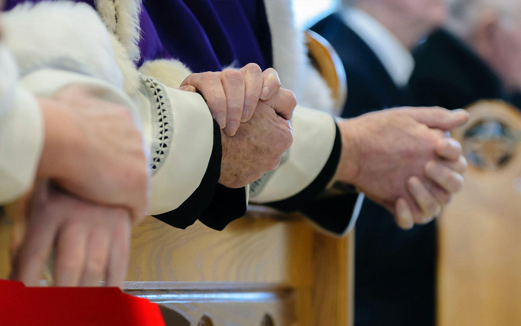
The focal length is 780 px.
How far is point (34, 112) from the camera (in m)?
0.586
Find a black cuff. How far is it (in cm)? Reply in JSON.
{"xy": [201, 192], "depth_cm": 93.5}
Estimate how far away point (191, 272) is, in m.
1.109
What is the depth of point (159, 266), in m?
1.031
